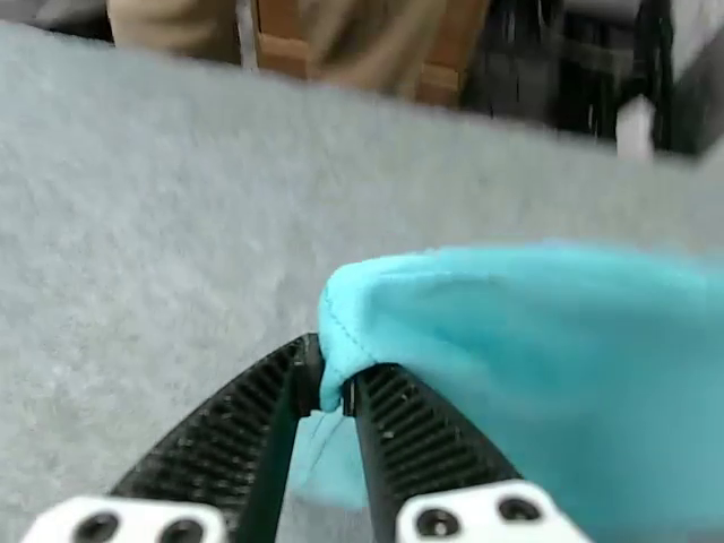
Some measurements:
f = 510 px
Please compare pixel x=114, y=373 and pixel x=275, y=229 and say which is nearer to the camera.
It's pixel x=114, y=373.
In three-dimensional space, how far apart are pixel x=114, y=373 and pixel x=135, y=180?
About 19.2cm.
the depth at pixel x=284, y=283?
43.8cm.
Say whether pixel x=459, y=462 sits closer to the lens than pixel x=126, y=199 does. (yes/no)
yes
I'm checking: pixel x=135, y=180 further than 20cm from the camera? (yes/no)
yes
